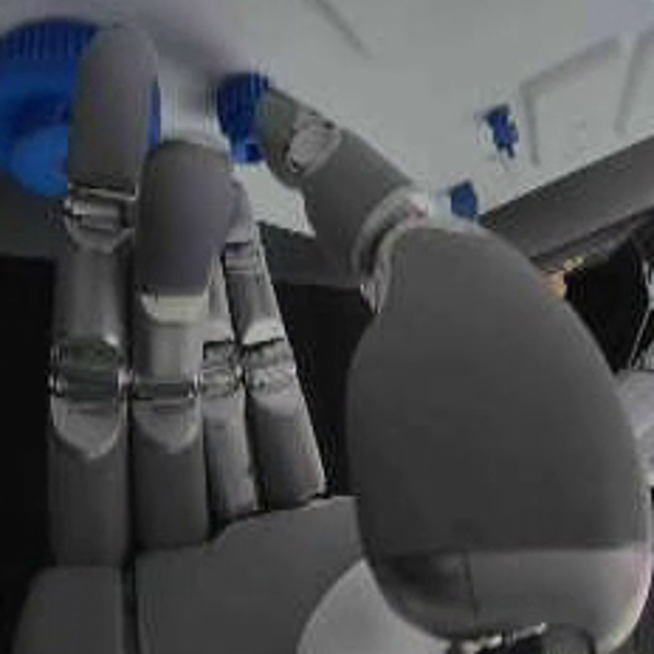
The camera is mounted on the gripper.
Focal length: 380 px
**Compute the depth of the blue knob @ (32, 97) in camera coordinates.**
about 0.079 metres

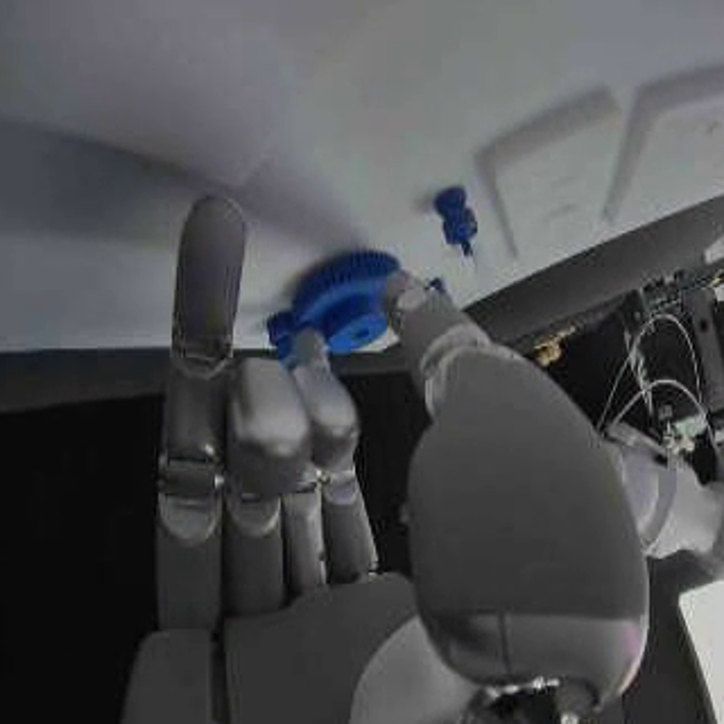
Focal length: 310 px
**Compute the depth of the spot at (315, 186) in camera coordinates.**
about 0.091 metres

